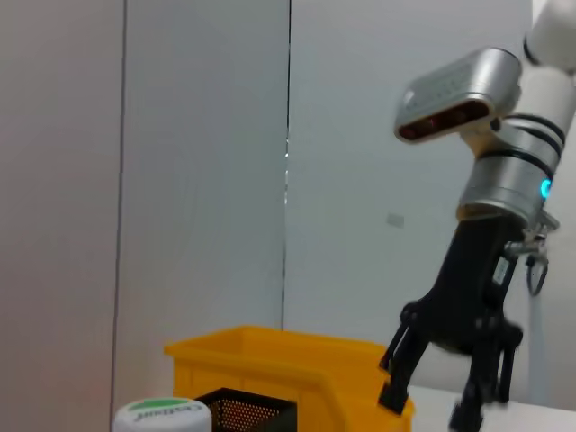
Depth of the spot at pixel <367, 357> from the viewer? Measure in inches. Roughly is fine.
It's about 23 inches away.
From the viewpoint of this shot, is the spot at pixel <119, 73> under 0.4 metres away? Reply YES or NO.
NO.
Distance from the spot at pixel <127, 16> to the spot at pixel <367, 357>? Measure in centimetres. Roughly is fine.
About 48 centimetres.
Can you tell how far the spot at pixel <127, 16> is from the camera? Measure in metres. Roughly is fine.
Depth: 0.65 metres.
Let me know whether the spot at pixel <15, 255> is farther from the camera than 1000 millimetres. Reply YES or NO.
NO.
